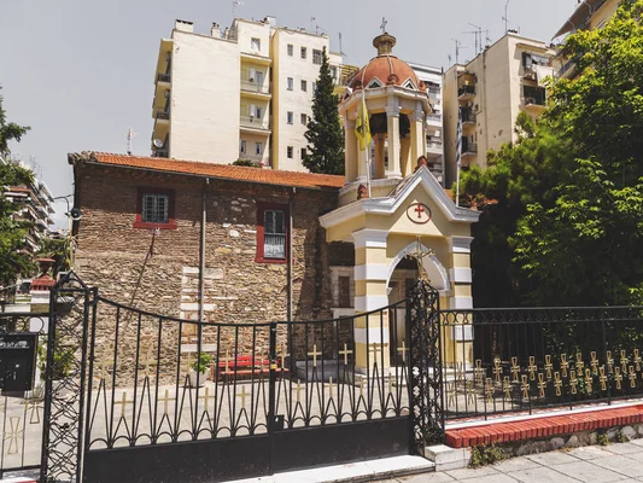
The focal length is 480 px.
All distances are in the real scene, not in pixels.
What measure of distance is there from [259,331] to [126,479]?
9710mm

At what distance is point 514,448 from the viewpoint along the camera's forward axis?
668 cm

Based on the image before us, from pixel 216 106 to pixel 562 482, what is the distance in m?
37.4

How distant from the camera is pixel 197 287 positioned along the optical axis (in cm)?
1456

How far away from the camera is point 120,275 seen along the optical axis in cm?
1375

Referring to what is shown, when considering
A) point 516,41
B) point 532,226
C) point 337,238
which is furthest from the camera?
point 516,41

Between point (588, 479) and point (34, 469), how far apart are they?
21.4ft

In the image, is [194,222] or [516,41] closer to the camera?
[194,222]

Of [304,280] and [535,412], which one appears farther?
[304,280]

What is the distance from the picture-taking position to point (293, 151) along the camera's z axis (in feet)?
141

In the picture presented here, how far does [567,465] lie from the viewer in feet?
20.9

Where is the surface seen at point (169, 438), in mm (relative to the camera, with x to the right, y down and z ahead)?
(-2497, 3240, 7935)

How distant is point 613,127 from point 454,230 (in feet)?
17.1

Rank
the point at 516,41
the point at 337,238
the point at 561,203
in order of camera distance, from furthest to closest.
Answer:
1. the point at 516,41
2. the point at 337,238
3. the point at 561,203

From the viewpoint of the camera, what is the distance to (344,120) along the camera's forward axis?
54.5 ft

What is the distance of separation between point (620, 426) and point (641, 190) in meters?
5.26

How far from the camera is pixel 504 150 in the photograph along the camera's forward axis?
53.7ft

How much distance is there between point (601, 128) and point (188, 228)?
11.4m

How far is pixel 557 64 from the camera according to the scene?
38256mm

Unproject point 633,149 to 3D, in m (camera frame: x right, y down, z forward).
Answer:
(7.34, -2.17, 11.22)

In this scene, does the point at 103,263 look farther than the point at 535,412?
Yes

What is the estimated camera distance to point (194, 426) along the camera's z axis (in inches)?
222

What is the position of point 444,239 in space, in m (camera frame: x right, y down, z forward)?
(3.83, -0.06, 14.93)
